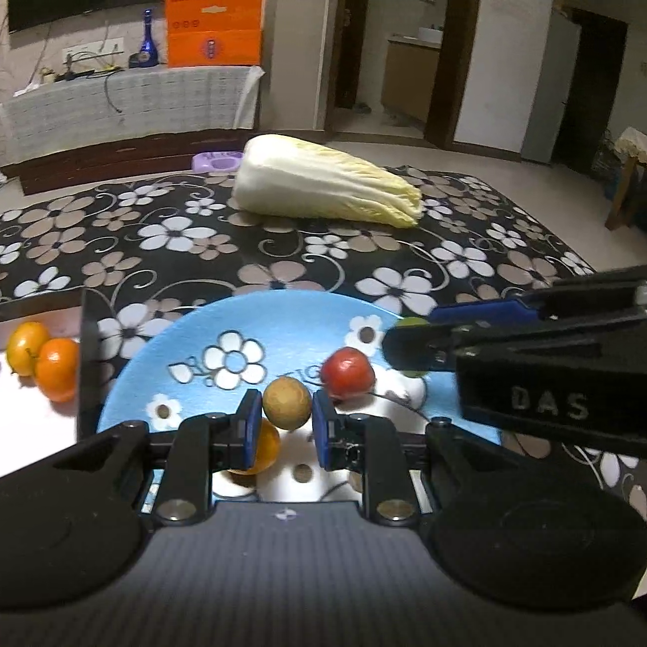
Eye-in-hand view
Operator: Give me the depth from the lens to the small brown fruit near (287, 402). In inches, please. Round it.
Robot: around 6 in
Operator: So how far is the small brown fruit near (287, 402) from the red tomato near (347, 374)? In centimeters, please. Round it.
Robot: around 7 cm
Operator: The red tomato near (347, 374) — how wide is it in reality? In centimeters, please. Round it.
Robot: around 3 cm
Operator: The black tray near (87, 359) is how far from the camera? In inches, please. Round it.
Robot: around 8 in
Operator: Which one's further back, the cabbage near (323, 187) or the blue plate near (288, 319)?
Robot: the cabbage
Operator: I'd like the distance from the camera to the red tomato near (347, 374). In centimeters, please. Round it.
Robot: around 20 cm
